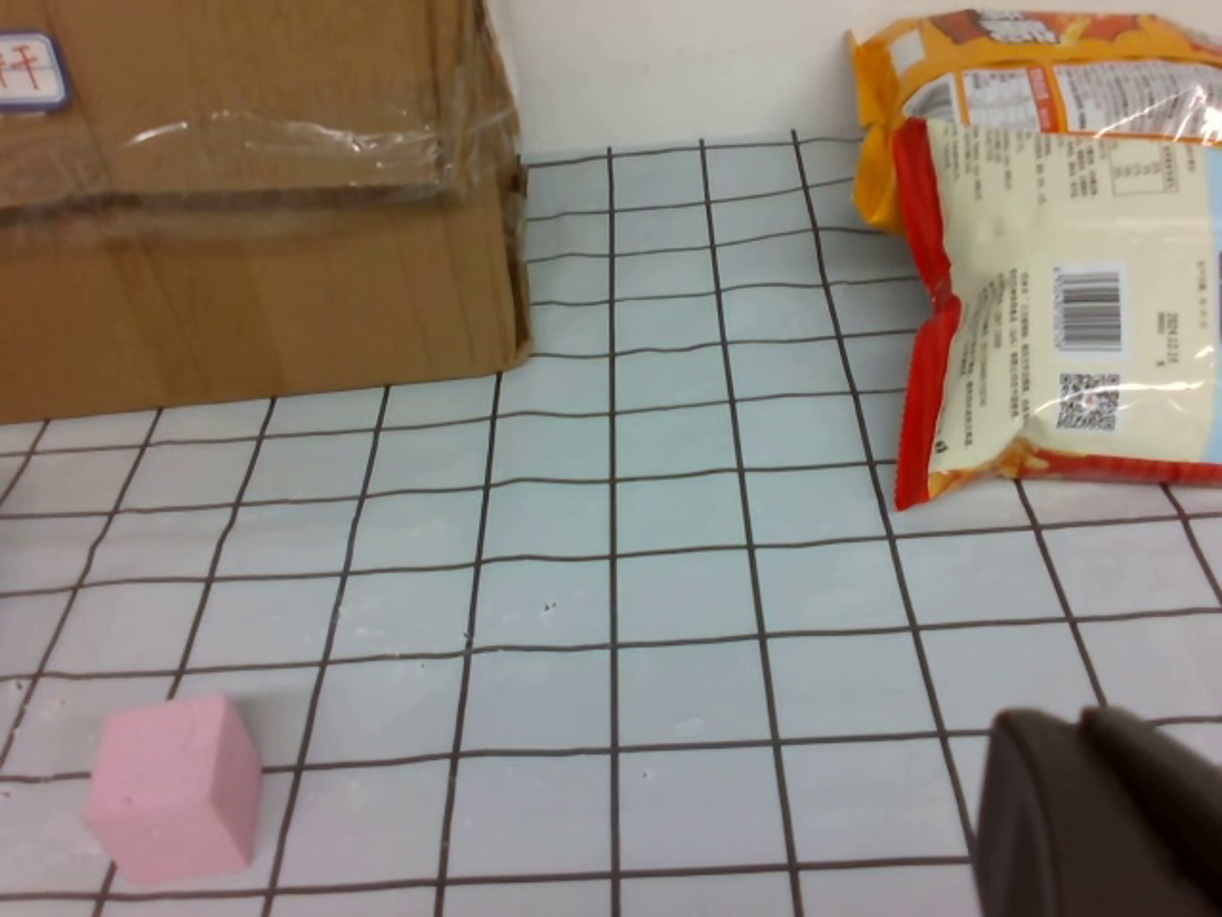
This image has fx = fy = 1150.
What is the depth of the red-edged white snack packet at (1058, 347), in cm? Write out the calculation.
True size ≈ 12.4 cm
Edges: (1057, 135), (1059, 475)
Size in pixels = √((1059 - 1057)² + (475 - 135)²) = 340 px
Depth = focal length × true size / size in pixels = 1150 × 12.4 / 340 = 41.9 cm
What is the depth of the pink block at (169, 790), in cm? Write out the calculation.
True size ≈ 5.1 cm
Edges: (86, 803), (260, 777)
Size in pixels = √((260 - 86)² + (803 - 777)²) = 176 px
Depth = focal length × true size / size in pixels = 1150 × 5.1 / 176 = 33.3 cm
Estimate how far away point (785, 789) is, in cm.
34.4
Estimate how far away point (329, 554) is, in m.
0.425
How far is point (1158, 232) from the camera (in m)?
0.393
